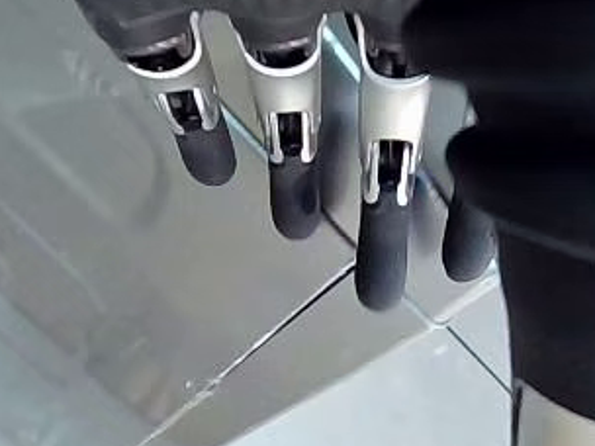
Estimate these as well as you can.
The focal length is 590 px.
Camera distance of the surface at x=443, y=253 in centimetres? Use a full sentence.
The surface at x=443, y=253 sits 16.9 centimeters from the camera.
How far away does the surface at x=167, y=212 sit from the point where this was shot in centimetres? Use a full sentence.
The estimated depth of the surface at x=167, y=212 from the camera is 21.9 centimeters.
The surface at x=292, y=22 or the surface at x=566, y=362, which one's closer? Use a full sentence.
Depth-wise, of the surface at x=566, y=362 and the surface at x=292, y=22, the nearer is the surface at x=566, y=362.
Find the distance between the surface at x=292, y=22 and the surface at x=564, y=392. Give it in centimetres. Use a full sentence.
The distance from the surface at x=292, y=22 to the surface at x=564, y=392 is 7.6 centimeters.
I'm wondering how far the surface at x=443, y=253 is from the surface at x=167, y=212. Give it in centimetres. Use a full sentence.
A string stretched from the surface at x=167, y=212 to the surface at x=443, y=253 would measure 10.2 centimeters.
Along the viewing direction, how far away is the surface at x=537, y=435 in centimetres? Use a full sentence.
Measured from the camera, the surface at x=537, y=435 is 7.8 centimeters away.
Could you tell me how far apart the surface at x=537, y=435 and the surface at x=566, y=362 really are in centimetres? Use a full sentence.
In the real scene, the surface at x=537, y=435 and the surface at x=566, y=362 are separated by 1.6 centimeters, point to point.
